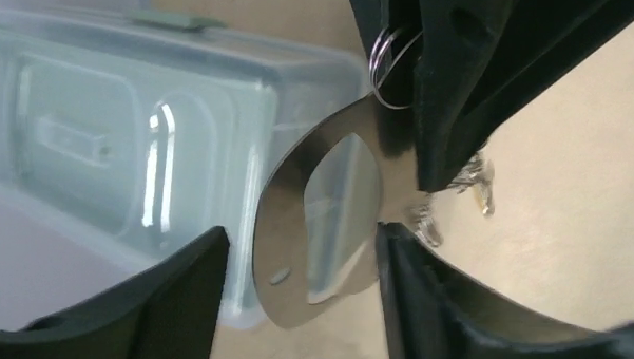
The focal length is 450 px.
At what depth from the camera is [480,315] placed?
78 millimetres

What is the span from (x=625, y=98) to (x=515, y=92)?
1.030 feet

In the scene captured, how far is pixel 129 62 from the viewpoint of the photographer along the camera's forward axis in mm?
337

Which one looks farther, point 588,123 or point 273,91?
point 588,123

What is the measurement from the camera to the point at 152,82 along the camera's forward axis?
1.055 feet

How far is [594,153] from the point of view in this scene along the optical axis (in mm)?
374

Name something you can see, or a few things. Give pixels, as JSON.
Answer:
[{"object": "keyring", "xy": [280, 225]}]

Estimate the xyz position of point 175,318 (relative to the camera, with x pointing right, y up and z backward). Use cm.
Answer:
(-3.0, -2.9, -9.8)

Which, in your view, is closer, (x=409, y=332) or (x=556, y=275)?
(x=409, y=332)

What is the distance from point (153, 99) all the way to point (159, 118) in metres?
0.01

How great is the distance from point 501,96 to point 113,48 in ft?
1.07

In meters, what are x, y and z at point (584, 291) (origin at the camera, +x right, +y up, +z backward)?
(0.239, -0.100, -0.398)

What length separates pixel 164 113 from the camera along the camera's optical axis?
316mm

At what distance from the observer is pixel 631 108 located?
355 mm

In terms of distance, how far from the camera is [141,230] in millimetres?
351

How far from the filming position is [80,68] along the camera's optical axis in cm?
36.6

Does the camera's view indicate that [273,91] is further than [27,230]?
No

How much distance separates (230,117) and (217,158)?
29mm
